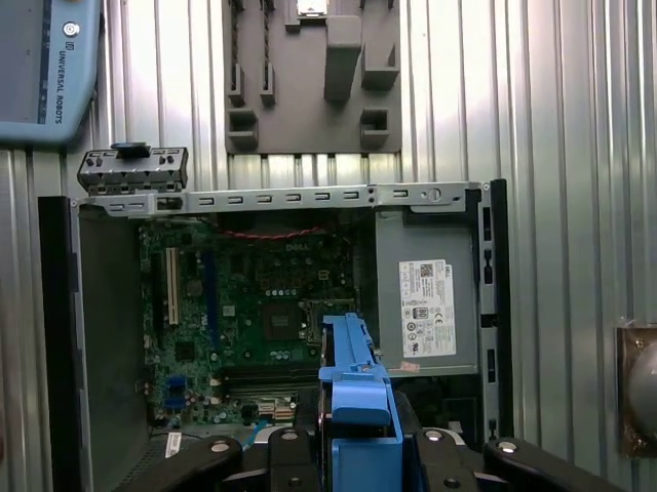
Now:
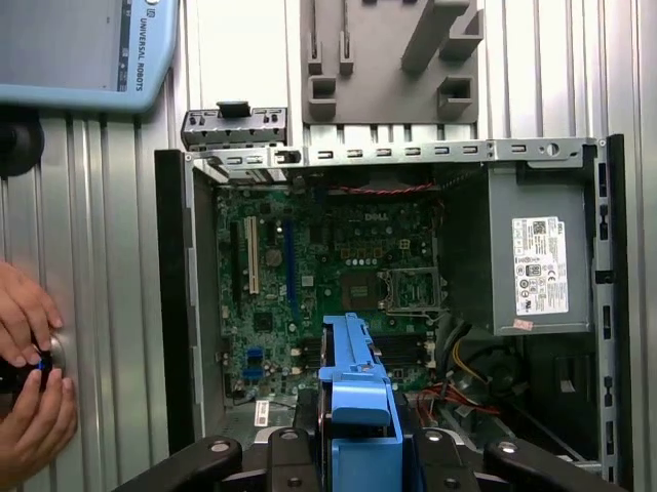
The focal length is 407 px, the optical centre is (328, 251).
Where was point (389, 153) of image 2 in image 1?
[269, 199]
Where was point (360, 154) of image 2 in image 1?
[241, 200]
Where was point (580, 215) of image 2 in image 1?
[468, 258]
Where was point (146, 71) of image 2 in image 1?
[65, 103]
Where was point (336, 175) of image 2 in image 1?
[226, 217]
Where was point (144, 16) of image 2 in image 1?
[63, 49]
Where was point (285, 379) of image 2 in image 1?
[207, 408]
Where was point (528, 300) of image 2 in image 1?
[415, 343]
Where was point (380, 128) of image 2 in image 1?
[304, 157]
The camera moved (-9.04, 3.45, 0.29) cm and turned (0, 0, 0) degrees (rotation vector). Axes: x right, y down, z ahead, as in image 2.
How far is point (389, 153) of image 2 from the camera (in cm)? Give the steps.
In image 1: (269, 199)
Lens distortion: small
Without the rotation = (269, 199) rotated by (0, 0, 0) degrees = (269, 199)
Parallax in x = 269 - 389 = -120 px
Pixels from centre = 269 - 328 = -59 px
Depth = (focal length × move right - pixels from centre × move ahead) / parallax = (407 × (-9.04) - (-59) × 0.29) / (-120) = (-3679.28 - (-17.11)) / (-120) = -3662.17 / (-120) = 30.5 cm
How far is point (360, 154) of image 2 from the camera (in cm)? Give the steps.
In image 1: (241, 200)
Lens distortion: small
Without the rotation = (241, 200) rotated by (0, 0, 0) degrees = (241, 200)
Parallax in x = 241 - 360 = -119 px
Pixels from centre = 241 - 328 = -87 px
Depth = (focal length × move right - pixels from centre × move ahead) / parallax = (407 × (-9.04) - (-87) × 0.29) / (-119) = (-3679.28 - (-25.23)) / (-119) = -3654.05 / (-119) = 30.7 cm
